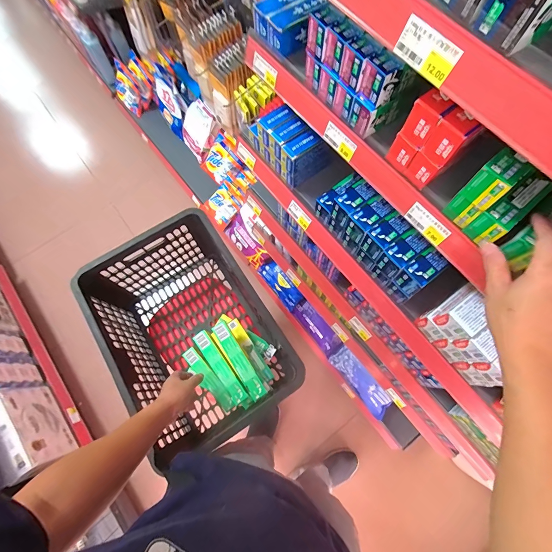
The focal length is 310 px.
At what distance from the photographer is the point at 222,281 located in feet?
3.148

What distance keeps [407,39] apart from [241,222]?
0.970m

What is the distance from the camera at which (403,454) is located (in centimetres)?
108.7

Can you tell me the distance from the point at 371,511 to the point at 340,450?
8.14 inches

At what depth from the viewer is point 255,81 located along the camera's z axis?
87.9cm

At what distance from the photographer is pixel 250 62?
20.26 inches

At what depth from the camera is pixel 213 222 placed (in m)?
1.342

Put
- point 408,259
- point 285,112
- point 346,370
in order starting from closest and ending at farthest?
point 408,259 → point 285,112 → point 346,370

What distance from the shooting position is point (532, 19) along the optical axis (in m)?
0.215

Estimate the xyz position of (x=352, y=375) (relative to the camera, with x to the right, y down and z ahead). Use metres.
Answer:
(0.263, 0.341, 1.058)

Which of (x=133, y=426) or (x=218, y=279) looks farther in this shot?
(x=218, y=279)

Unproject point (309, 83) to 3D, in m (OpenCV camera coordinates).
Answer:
(0.049, -0.279, 0.447)

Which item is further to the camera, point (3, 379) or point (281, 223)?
point (3, 379)

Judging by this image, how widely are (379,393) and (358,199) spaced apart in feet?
2.517

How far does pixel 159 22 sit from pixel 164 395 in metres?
1.216

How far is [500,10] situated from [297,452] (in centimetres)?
132.8

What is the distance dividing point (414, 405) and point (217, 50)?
3.853ft

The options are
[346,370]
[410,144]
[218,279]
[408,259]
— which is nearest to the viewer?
[410,144]

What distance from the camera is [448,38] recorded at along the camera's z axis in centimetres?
25.9

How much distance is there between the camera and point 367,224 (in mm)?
482

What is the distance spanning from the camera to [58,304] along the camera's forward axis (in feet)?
5.067

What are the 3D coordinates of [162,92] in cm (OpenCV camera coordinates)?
(-50.2, -81.4, 136.9)
